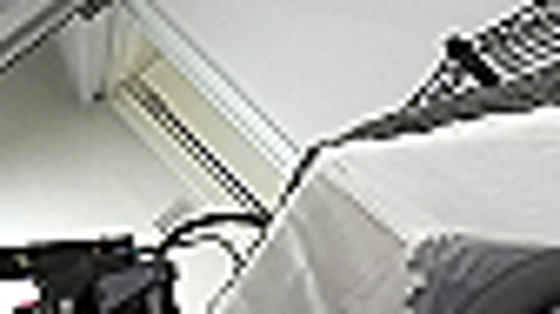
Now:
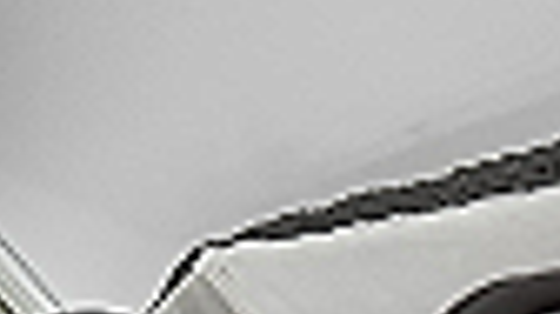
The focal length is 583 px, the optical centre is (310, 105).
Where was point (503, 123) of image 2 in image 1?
out of view
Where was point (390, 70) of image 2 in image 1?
out of view
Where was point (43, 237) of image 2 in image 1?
[257, 52]
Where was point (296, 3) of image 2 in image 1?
out of view
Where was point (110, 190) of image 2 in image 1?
out of view
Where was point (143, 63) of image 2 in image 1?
out of view
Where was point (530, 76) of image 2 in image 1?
out of view
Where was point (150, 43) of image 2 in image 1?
out of view
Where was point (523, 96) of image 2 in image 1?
out of view
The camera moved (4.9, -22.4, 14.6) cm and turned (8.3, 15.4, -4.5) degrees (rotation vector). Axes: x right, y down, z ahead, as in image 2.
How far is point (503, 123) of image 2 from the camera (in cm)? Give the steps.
Same point in image 1: out of view, so can't triangulate
Estimated depth ≈ 43.5 cm
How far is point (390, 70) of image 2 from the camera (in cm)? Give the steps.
Same point in image 1: out of view, so can't triangulate
Estimated depth ≈ 46.8 cm
